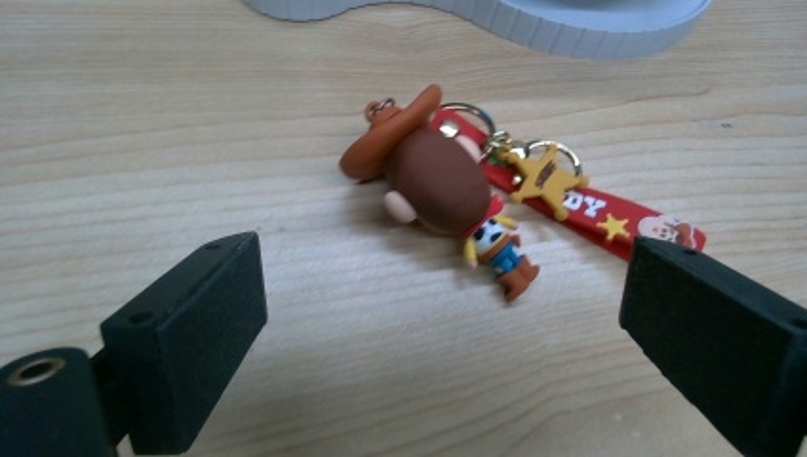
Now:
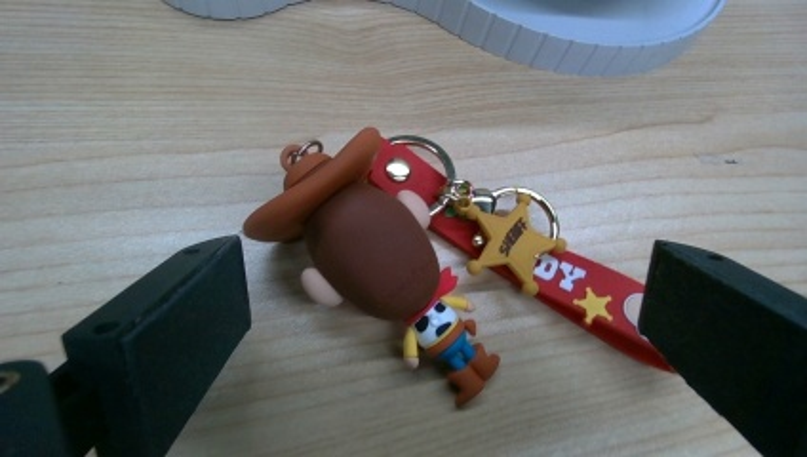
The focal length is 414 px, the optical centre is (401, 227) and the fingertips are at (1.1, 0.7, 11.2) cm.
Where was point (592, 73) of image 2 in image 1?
[603, 56]
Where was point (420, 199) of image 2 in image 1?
[472, 141]
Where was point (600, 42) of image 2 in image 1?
[608, 29]
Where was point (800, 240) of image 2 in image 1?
[789, 186]
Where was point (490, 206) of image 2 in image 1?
[524, 155]
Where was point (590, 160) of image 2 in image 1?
[605, 124]
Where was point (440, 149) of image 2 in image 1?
[482, 112]
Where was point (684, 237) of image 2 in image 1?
[688, 183]
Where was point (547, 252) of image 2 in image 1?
[573, 188]
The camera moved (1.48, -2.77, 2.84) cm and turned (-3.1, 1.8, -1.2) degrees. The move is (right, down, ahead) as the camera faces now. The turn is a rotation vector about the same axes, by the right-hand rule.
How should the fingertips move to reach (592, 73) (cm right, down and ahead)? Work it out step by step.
Match in image 1: (603, 56)
Lens distortion: small
Corrected for the turn = (603, 56) rotated by (3.1, -1.8, 1.2) degrees = (595, 36)
Shift in y = 36 - 73 = -37 px
Pixels from centre = 36 - 227 = -191 px
Depth = (focal length × move down - pixels from centre × move ahead) / shift = (414 × (-2.77) - (-191) × 2.84) / (-37) = (-1146.78 - (-542.44)) / (-37) = -604.34 / (-37) = 16.3 cm
Right of the camera ≈ 7.7 cm
Down from the camera ≈ -6.2 cm
From the fingertips = (right, down, depth) - fingertips = (7.7, -6.2, 16.3) - (1.1, 0.7, 11.2) = (6.6, -6.9, 5.1) cm
Would the fingertips close on that exact spot? no
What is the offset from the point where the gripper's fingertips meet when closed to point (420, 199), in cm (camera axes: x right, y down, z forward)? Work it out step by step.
Match in image 1: (472, 141)
Lens distortion: small
Corrected for the turn = (472, 141) rotated by (3.1, -1.8, 1.2) degrees = (462, 119)
Shift in y = 119 - 199 = -80 px
Pixels from centre = 119 - 227 = -108 px
Depth = (focal length × move down - pixels from centre × move ahead) / shift = (414 × (-2.77) - (-108) × 2.84) / (-80) = (-1146.78 - (-306.72)) / (-80) = -840.06 / (-80) = 10.5 cm
Right of the camera = (x - centre x) × depth / focal length = (420 - 401) × 10.5 / 414 = 0.5 cm
Down from the camera = (y - centre y) × depth / focal length = (199 - 227) × 10.5 / 414 = -0.7 cm
From the fingertips = (right, down, depth) - fingertips = (0.5, -0.7, 10.5) - (1.1, 0.7, 11.2) = (-0.6, -1.4, -0.7) cm
Would the fingertips close on that exact spot? maybe
